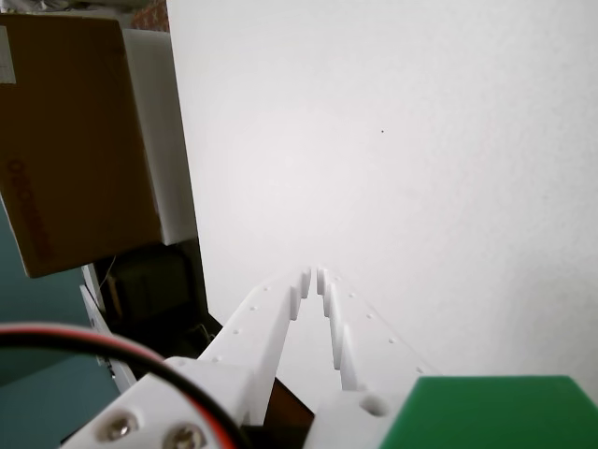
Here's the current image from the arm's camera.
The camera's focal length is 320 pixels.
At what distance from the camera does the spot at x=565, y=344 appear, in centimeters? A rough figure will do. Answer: 15 cm
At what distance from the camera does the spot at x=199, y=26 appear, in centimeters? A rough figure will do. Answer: 31 cm
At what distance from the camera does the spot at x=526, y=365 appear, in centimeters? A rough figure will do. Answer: 17 cm
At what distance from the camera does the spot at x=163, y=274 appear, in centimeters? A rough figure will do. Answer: 284 cm
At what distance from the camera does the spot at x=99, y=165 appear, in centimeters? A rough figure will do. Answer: 63 cm
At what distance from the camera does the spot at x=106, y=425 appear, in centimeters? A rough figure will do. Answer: 6 cm
